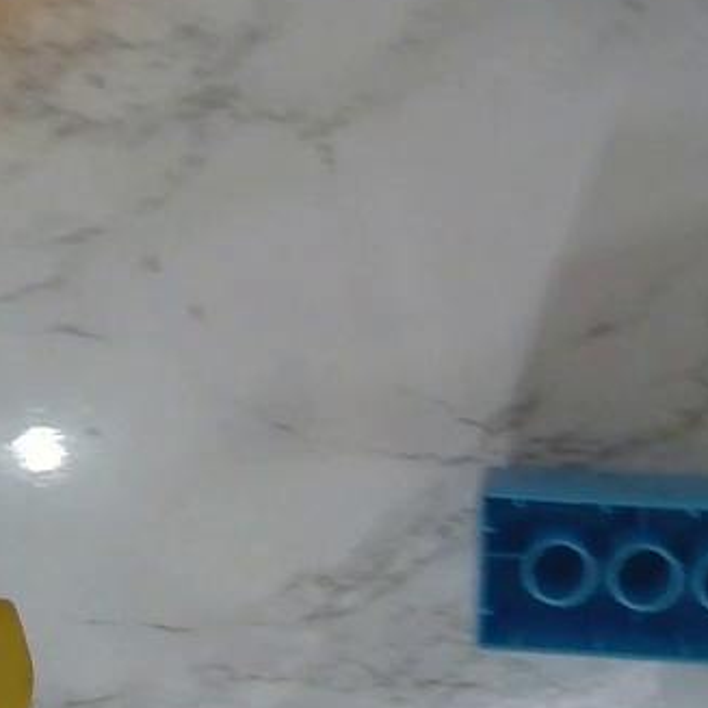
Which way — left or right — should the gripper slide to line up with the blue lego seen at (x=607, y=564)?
right
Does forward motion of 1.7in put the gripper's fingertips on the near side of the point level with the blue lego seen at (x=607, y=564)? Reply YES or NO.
YES.
